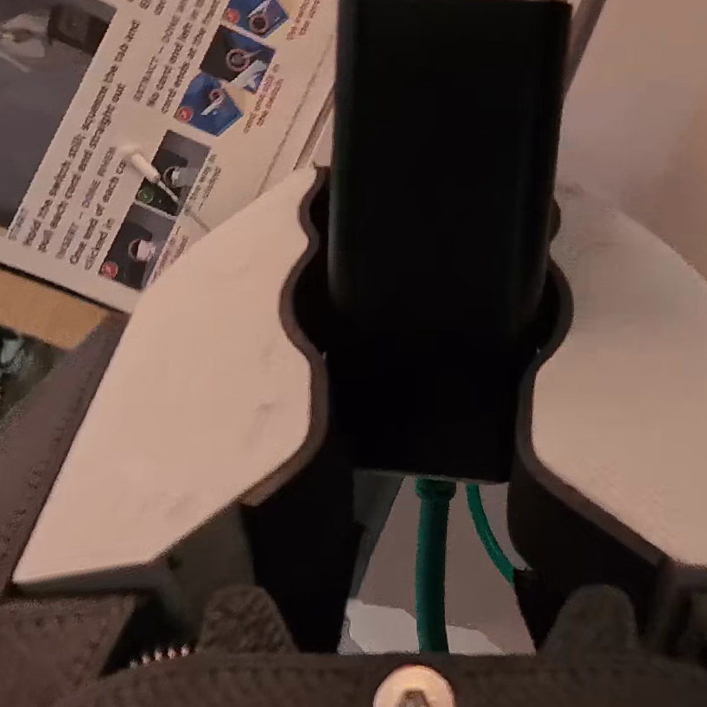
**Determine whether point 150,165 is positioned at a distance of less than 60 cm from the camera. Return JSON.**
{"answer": true}

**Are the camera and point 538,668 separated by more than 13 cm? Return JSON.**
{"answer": false}

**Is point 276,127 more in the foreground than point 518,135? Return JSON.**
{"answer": false}

